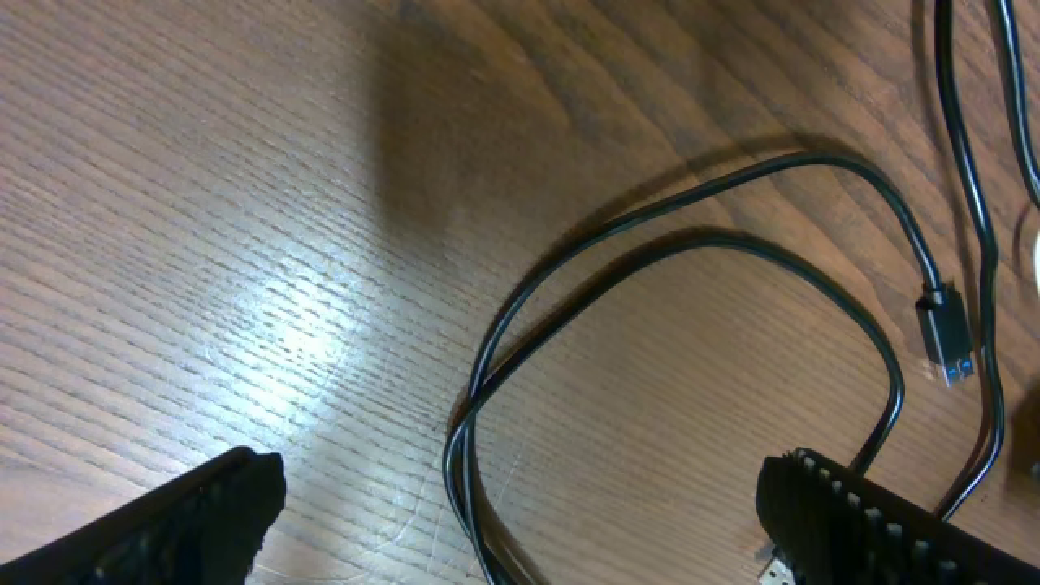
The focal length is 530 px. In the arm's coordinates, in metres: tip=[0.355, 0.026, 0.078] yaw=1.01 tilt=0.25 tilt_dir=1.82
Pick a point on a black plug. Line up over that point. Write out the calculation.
Black plug: at (940, 306)
Where the gripper would land: (476, 321)
Offset right in the image ≈ 0.177 m
Offset up in the image ≈ 0.000 m
Image right, in the arm's axes = (cos(yaw), sin(yaw)) = (cos(1.01), sin(1.01)) = (0.532, 0.847)
Image up, in the arm's axes = (-sin(yaw), cos(yaw)) = (-0.847, 0.532)
Move = offset right × image right + offset up × image up = 0.177 × (0.532, 0.847) + 0.000 × (-0.847, 0.532) = (0.094, 0.150) m
Target = tip + move = (0.355, 0.026) + (0.094, 0.150) = (0.449, 0.176) m
Distance to move = √(0.094² + 0.150²) = 0.177 m
Lined up to begin with (within 0.02 m)? 0.177 ≥ 0.02, so no
